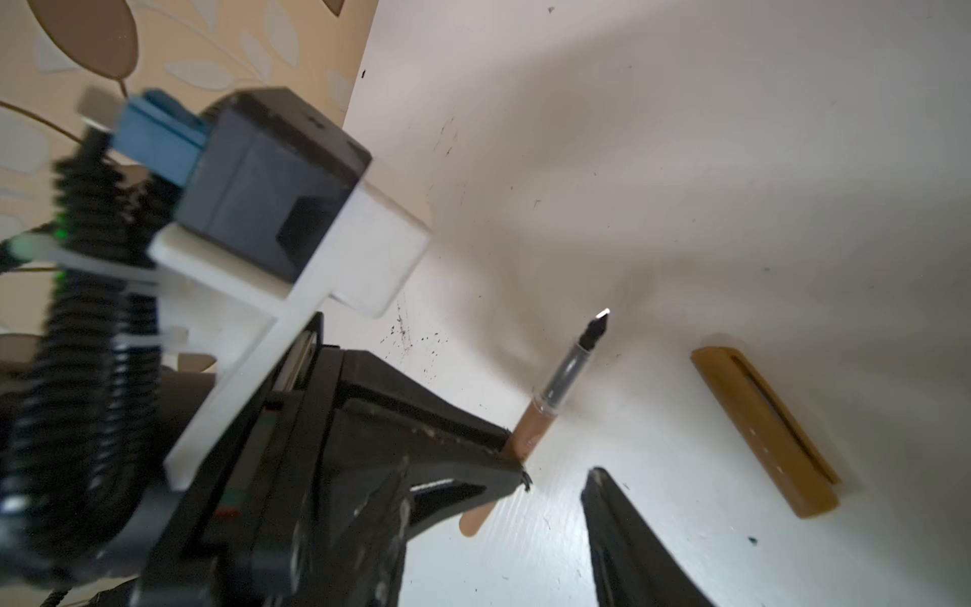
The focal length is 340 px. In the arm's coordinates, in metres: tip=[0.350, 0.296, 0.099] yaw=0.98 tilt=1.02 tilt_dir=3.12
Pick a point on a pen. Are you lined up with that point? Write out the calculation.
Pen: at (557, 388)
Where the gripper would land if it went straight down: (621, 458)
Gap right in the image: about -0.005 m
Gap up in the image: about 0.028 m
Image right, in the arm's axes = (cos(yaw), sin(yaw)) = (cos(0.98), sin(0.98)) = (0.557, 0.830)
Image up, in the arm's axes = (-sin(yaw), cos(yaw)) = (-0.830, 0.557)
Move = gap right * image right + gap up * image up = -0.005 * (0.557, 0.830) + 0.028 * (-0.830, 0.557) = (-0.026, 0.011) m
New position = tip + move = (0.350, 0.296) + (-0.026, 0.011) = (0.324, 0.307) m
Length of the move = sqrt((-0.026)^2 + 0.011^2) = 0.028 m
Lined up (within 0.02 m)? 0.028 >= 0.02, so no
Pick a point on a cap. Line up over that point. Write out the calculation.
Cap: at (764, 430)
Where the gripper would land if it went straight down: (621, 458)
Gap right in the image: about 0.057 m
Gap up in the image: about 0.013 m
Image right, in the arm's axes = (cos(yaw), sin(yaw)) = (cos(0.98), sin(0.98)) = (0.557, 0.830)
Image up, in the arm's axes = (-sin(yaw), cos(yaw)) = (-0.830, 0.557)
Move = gap right * image right + gap up * image up = 0.057 * (0.557, 0.830) + 0.013 * (-0.830, 0.557) = (0.021, 0.055) m
New position = tip + move = (0.350, 0.296) + (0.021, 0.055) = (0.371, 0.351) m
Length of the move = sqrt(0.021^2 + 0.055^2) = 0.059 m
Lined up to begin with (within 0.02 m)? 0.059 >= 0.02, so no
